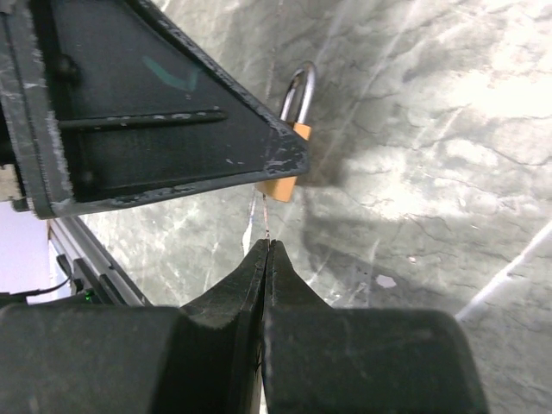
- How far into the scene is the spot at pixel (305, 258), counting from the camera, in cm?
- ~16.5 cm
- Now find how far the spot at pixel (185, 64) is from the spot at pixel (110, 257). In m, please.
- ~0.358 m
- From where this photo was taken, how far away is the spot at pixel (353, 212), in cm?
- ~14.2 cm
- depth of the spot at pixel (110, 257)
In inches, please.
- ~15.8 in
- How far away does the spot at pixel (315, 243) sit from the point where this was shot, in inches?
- ~6.3 in
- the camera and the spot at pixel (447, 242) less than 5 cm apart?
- no
